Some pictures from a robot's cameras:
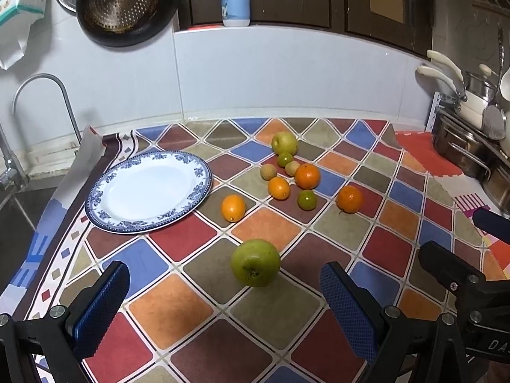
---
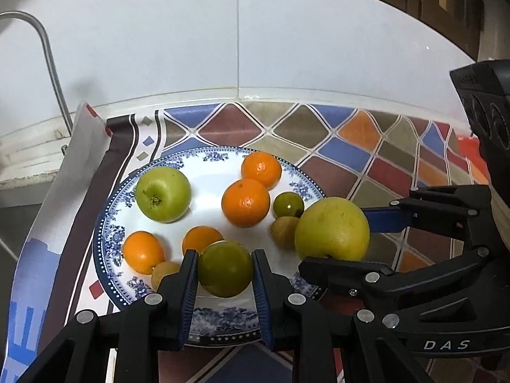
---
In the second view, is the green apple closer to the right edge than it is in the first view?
no
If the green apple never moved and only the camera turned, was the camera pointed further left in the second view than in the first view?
no
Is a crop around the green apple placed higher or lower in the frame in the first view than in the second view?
lower
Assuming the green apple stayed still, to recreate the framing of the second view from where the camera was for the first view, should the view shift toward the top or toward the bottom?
toward the bottom
